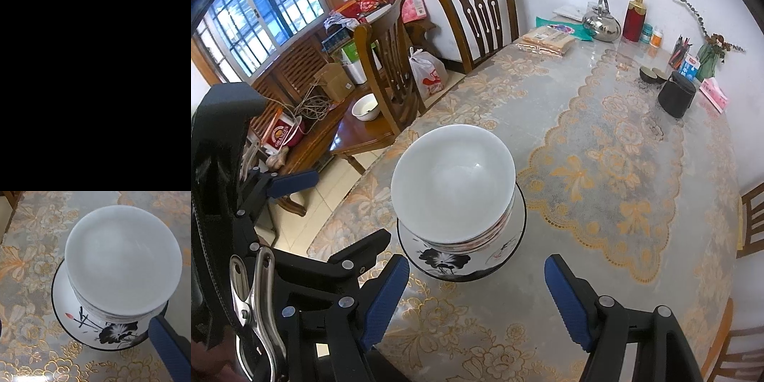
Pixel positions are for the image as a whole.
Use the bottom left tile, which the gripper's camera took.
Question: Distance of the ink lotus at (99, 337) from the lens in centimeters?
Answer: 25.8 cm from the camera.

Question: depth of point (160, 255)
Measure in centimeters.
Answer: Close to 18.9 cm.

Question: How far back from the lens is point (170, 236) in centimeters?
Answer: Around 18.3 cm.

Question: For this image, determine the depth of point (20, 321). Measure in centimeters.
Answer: Maybe 29.1 cm.

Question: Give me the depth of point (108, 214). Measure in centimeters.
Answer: Point (108, 214) sits about 19.3 cm away.

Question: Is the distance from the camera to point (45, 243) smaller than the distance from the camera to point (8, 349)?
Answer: no

